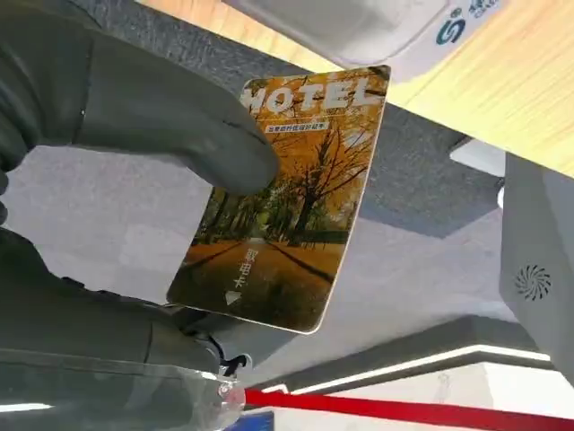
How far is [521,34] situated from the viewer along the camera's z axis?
0.166m

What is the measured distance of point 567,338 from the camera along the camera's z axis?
0.931m

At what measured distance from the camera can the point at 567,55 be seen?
0.178 meters

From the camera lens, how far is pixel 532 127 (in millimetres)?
216

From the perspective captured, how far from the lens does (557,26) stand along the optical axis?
16.6 centimetres

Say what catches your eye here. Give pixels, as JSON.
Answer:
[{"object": "sensor", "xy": [352, 21]}, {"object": "hotel card", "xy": [281, 202]}]

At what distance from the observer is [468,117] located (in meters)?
0.207

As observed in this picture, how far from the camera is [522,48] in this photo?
0.173 m
